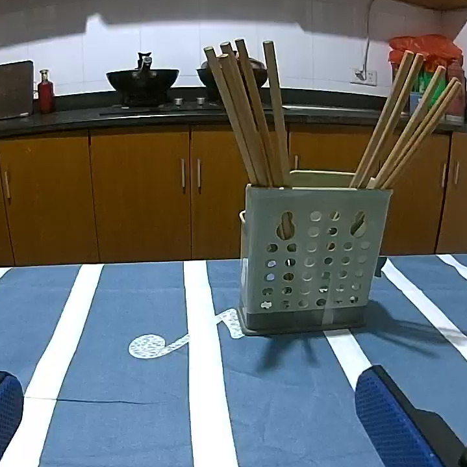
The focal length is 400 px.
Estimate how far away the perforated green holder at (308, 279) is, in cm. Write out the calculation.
True span ≈ 15.7 cm
Opposite edges: (311, 330), (318, 171)
Apparent span = √((318 − 311)² + (330 − 171)²) = 159 px
Depth = focal length × true span ÷ apparent span = 400 × 15.7 ÷ 159 = 39.5 cm
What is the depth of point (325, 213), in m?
0.33
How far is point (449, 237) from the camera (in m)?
1.70
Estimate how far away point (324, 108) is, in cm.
186.4
